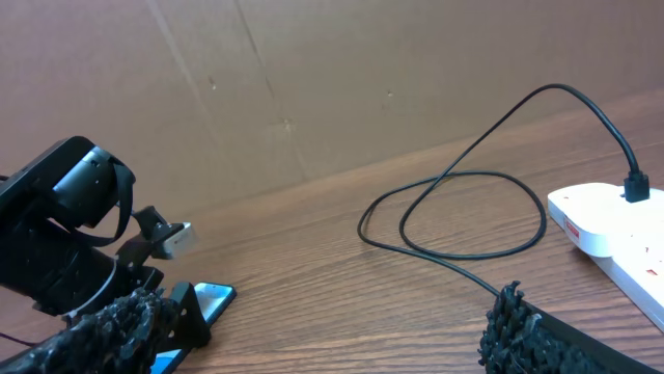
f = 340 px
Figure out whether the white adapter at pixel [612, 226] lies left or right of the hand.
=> Going by the photo, right.
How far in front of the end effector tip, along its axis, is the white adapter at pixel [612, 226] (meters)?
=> About 0.146 m.
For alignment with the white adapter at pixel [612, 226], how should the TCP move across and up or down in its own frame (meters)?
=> It's 0.213 m to the right and 0.062 m down.
